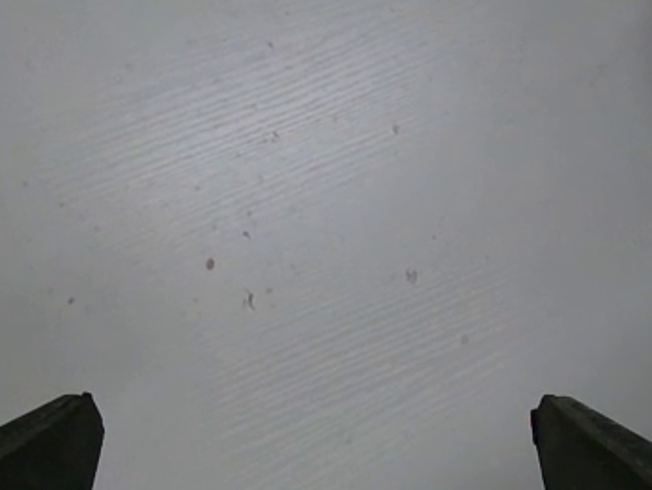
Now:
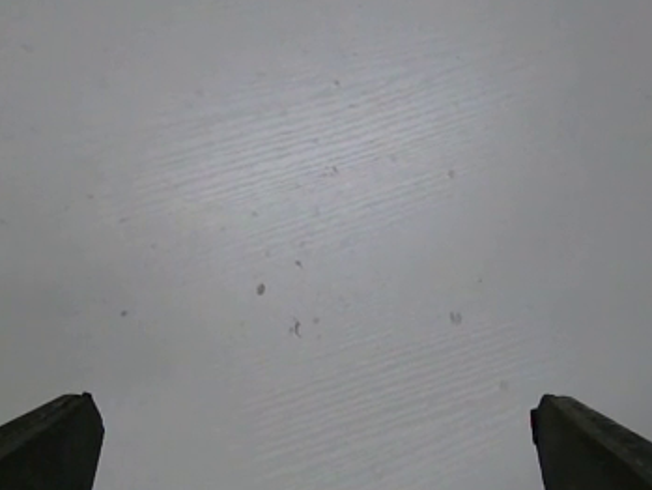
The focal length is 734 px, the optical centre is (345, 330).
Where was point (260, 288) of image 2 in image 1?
[209, 263]
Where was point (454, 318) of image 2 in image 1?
[410, 277]
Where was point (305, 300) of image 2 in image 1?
[256, 271]
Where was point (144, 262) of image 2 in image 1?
[87, 247]
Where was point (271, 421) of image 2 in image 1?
[233, 397]
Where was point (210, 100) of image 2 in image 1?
[140, 73]
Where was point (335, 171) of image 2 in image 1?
[276, 136]
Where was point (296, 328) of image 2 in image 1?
[249, 300]
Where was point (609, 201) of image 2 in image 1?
[558, 144]
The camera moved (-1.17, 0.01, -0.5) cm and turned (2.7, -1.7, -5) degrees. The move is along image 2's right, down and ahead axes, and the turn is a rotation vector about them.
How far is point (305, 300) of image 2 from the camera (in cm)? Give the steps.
Match in image 1: (256, 271)
Lens distortion: small
With the camera's turn undone = (256, 271) rotated by (-2.7, 1.7, 5) degrees = (282, 299)
Disparity in x = 282 - 305 = -23 px
Pixels from centre = 282 - 345 = -63 px
Depth = (focal length * move right - pixels from centre * move ahead) / disparity = (734 * (-1.17) - (-63) * (-0.5)) / (-23) = (-858.78 - 31.5) / (-23) = -890.28 / (-23) = 38.7 cm
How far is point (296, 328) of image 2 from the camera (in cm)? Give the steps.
Match in image 1: (249, 300)
Lens distortion: small
With the camera's turn undone = (249, 300) rotated by (-2.7, 1.7, 5) degrees = (273, 327)
Disparity in x = 273 - 296 = -23 px
Pixels from centre = 273 - 345 = -72 px
Depth = (focal length * move right - pixels from centre * move ahead) / disparity = (734 * (-1.17) - (-72) * (-0.5)) / (-23) = (-858.78 - 36) / (-23) = -894.78 / (-23) = 38.9 cm
